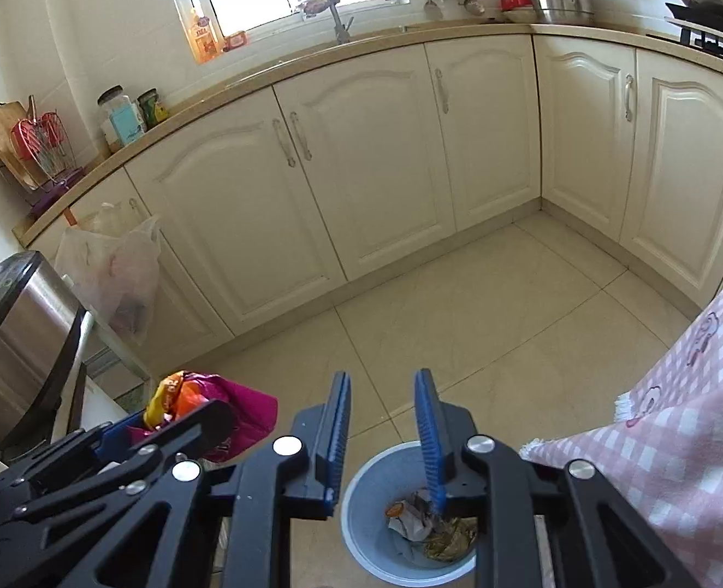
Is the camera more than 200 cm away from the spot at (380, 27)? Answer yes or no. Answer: no
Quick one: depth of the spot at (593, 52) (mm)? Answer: The spot at (593, 52) has a depth from the camera of 592 mm.
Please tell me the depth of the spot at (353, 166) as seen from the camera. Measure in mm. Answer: The spot at (353, 166) is at a depth of 874 mm.
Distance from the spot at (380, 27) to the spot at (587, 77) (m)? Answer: The spot at (380, 27) lies at a distance from the spot at (587, 77) of about 0.868 m.
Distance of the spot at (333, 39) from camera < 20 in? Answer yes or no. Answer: no
